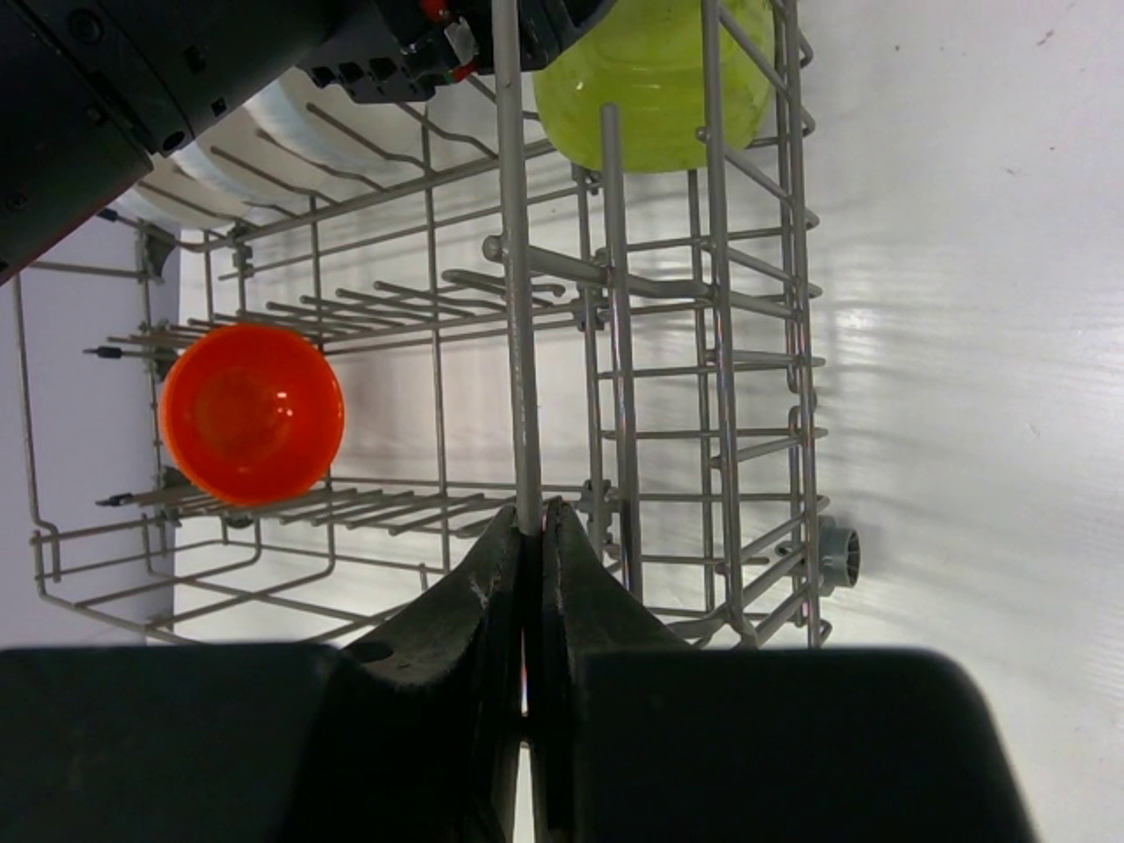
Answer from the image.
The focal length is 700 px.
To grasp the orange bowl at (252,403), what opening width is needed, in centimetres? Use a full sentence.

The true width of the orange bowl at (252,403) is 10.5 centimetres.

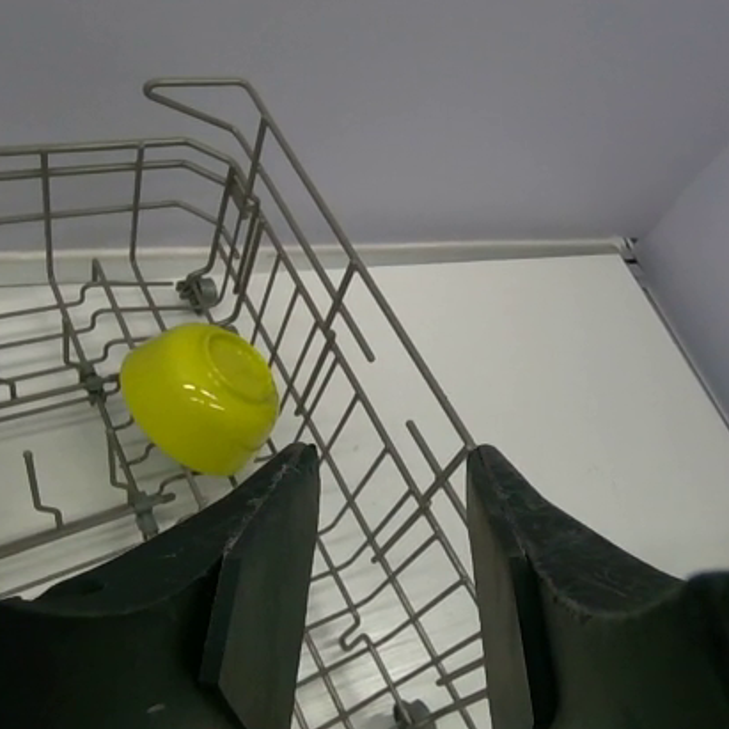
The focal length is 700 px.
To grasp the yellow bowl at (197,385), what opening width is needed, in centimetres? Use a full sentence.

The true width of the yellow bowl at (197,385) is 10.0 centimetres.

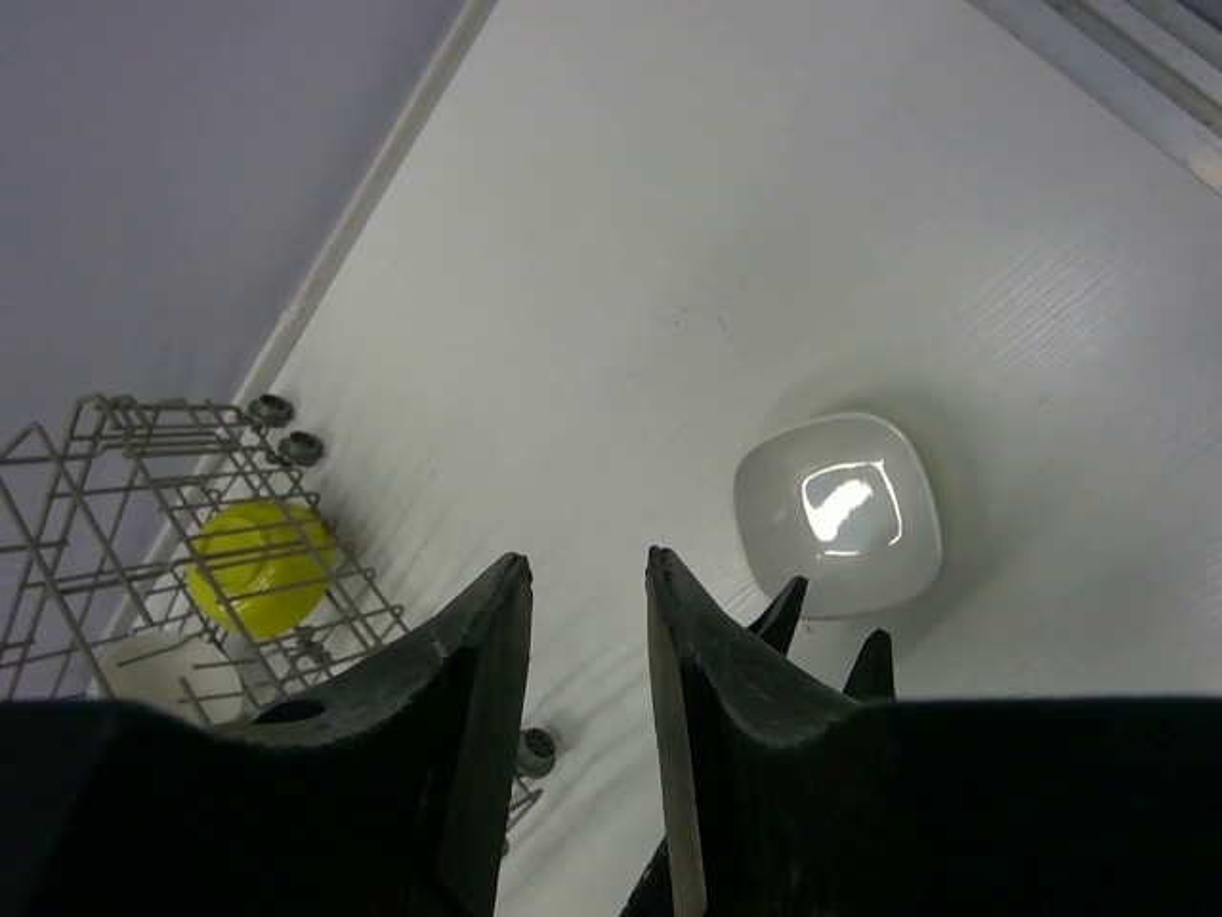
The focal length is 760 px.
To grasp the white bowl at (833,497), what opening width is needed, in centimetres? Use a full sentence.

The true width of the white bowl at (833,497) is 11.0 centimetres.

